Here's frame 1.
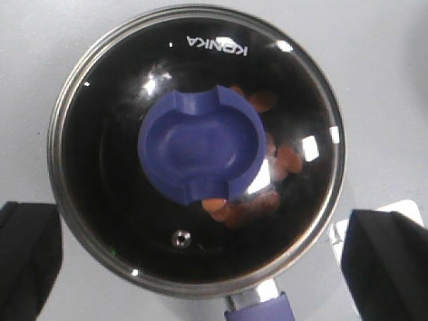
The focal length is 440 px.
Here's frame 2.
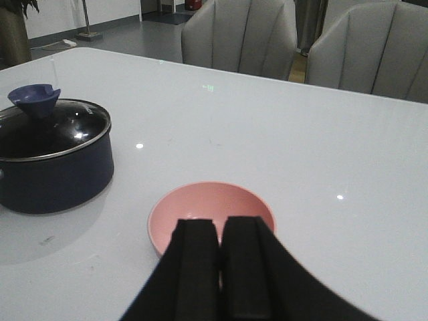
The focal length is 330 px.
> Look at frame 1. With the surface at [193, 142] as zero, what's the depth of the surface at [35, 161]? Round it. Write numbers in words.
Thirteen centimetres.
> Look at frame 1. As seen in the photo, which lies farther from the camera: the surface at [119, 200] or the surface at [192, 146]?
The surface at [119, 200].
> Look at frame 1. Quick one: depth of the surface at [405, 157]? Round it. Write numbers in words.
Thirty-six centimetres.
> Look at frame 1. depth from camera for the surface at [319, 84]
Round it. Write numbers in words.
Twenty-six centimetres.
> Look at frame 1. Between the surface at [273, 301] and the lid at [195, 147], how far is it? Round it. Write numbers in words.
Eleven centimetres.
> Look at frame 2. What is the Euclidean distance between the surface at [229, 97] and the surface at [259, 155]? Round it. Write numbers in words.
Twenty-six centimetres.
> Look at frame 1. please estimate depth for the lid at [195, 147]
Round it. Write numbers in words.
Twenty-one centimetres.
